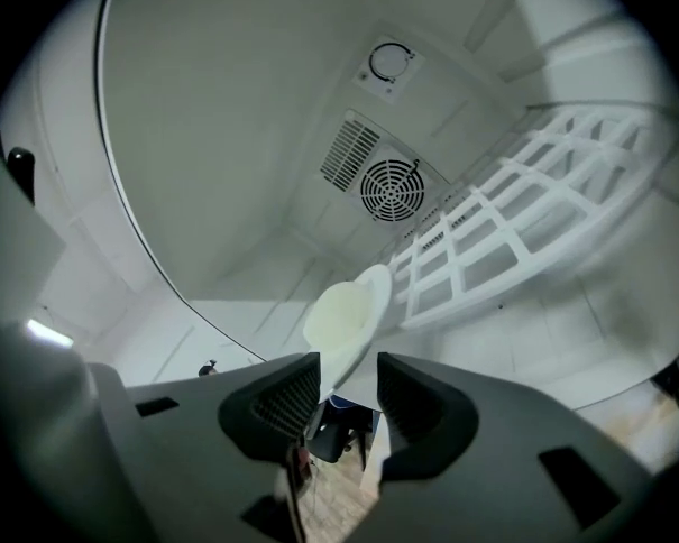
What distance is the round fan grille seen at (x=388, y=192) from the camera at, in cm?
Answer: about 19.3 centimeters
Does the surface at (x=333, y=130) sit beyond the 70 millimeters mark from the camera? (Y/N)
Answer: Y
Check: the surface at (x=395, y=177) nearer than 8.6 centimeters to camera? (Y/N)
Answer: N
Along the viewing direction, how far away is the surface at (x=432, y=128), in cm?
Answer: about 13.3 centimeters
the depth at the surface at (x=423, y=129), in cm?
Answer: about 13.8 centimeters
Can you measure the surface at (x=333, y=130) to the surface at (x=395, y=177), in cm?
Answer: about 9.7 centimeters
